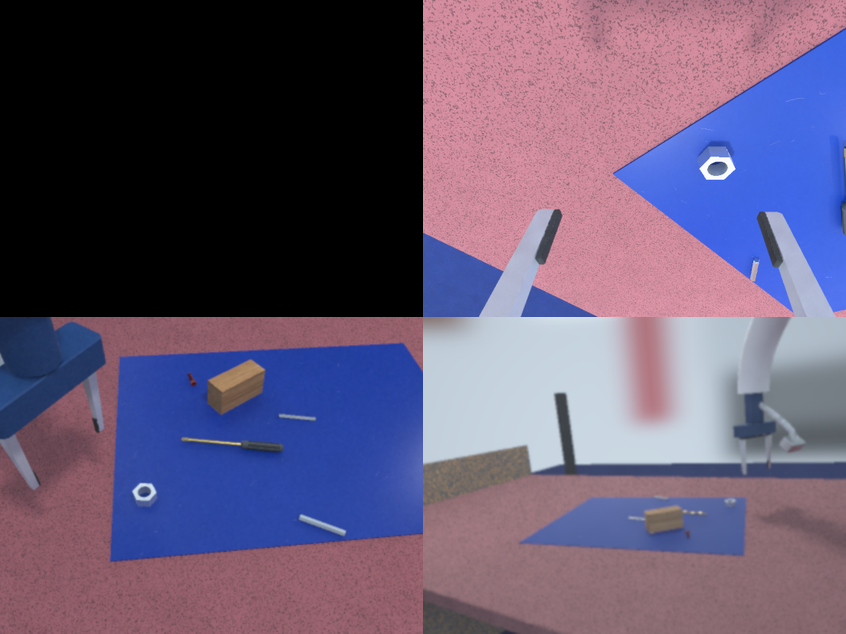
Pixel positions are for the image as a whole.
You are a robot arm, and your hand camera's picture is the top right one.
the nut seen at x=717, y=169 distance from fingertips: 4.6 in
distance, fingertips to the driver bit seen at x=754, y=269: 11.4 in
